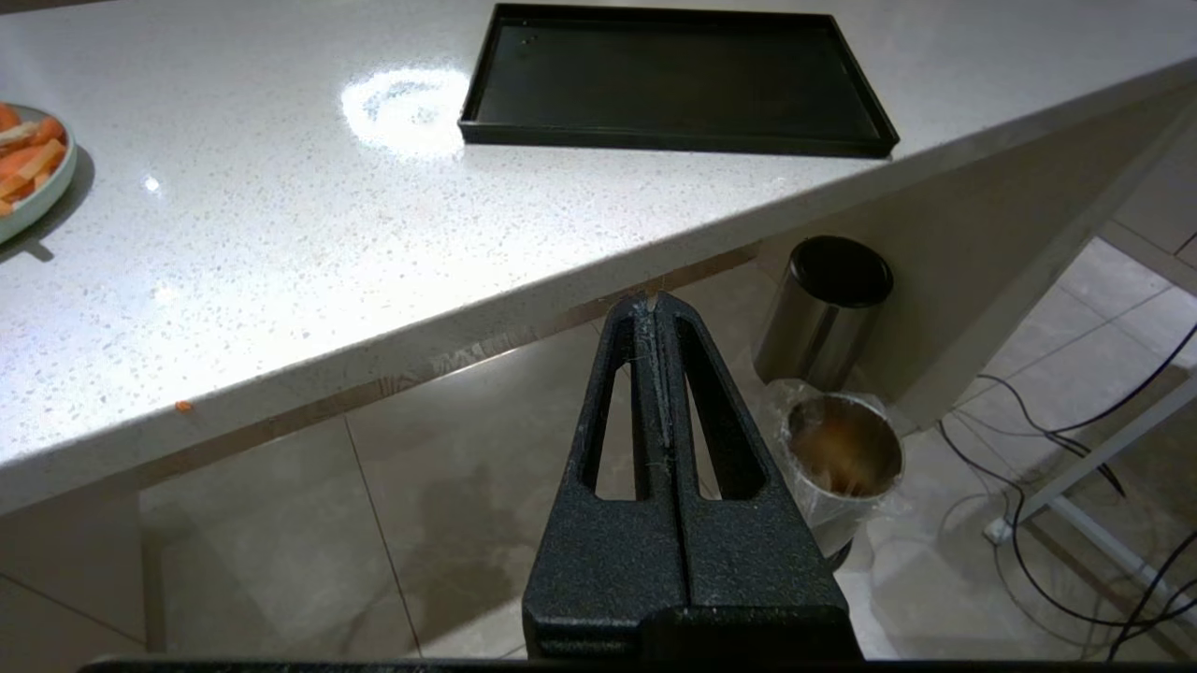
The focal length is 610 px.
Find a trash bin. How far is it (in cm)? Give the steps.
Pixel: (837, 283)
Endpoints: (775, 298), (868, 334)
Size in the image = sqrt((868 - 775)^2 + (334 - 298)^2) = 100 px
Physical size ≈ 19.8 cm
Depth = focal length * physical size / size in the image = 610 * 19.8 / 100 = 120.8 cm
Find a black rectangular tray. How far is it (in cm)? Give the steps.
Pixel: (596, 76)
Endpoints: (474, 72), (868, 86)
Size in the image = sqrt((868 - 474)^2 + (86 - 72)^2) = 394 px
Physical size ≈ 36.4 cm
Depth = focal length * physical size / size in the image = 610 * 36.4 / 394 = 56.4 cm
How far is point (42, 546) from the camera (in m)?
0.780
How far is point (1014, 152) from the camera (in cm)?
95.7
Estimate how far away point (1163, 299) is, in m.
1.632
